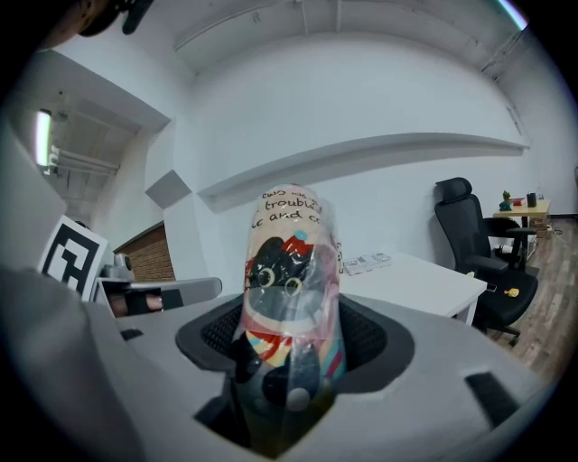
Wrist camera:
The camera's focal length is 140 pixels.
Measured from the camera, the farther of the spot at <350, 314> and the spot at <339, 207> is the spot at <339, 207>.
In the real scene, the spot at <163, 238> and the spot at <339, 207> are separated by 170.5 centimetres, point to point.
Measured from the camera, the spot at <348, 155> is 81.3 centimetres away.
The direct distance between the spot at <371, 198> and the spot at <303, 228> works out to 89.6 centimetres.
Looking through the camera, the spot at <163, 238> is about 114.6 centimetres away.
